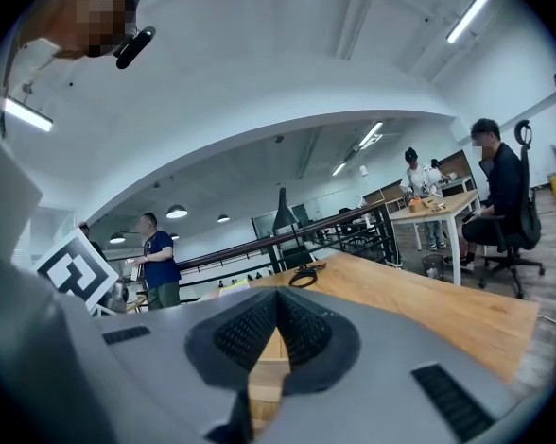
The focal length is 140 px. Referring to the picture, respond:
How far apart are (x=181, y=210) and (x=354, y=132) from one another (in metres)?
5.70

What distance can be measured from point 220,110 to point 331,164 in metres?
5.64

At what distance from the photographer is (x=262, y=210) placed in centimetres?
634.2

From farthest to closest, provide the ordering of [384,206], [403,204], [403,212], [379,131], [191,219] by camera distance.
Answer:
[191,219] > [403,204] > [379,131] > [403,212] > [384,206]

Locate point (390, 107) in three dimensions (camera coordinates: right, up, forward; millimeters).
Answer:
(1639, 1639, 1402)

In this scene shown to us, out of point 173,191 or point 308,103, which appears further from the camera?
point 173,191

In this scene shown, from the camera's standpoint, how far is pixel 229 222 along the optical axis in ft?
20.49

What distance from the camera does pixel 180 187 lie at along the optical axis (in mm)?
4263

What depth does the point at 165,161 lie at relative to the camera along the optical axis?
133.8cm

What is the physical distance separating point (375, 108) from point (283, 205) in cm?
205.4

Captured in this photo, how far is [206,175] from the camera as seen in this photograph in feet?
13.96

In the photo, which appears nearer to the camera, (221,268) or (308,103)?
(308,103)

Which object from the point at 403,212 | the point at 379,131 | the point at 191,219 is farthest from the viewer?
the point at 191,219

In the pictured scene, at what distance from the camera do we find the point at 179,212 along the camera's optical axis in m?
3.02

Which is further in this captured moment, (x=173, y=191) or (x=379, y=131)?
(x=173, y=191)

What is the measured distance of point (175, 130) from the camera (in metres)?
1.38

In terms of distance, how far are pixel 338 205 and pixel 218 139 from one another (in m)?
6.06

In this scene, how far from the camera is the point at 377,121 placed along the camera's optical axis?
2887 mm

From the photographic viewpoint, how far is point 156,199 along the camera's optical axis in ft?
14.00

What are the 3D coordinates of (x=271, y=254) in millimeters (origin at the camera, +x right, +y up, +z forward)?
(-57, -308, 1329)

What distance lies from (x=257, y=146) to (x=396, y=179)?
4827mm

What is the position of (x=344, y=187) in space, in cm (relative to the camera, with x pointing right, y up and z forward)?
(316.1, 161.5, 632.8)

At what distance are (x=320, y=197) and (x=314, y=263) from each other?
589.4 cm
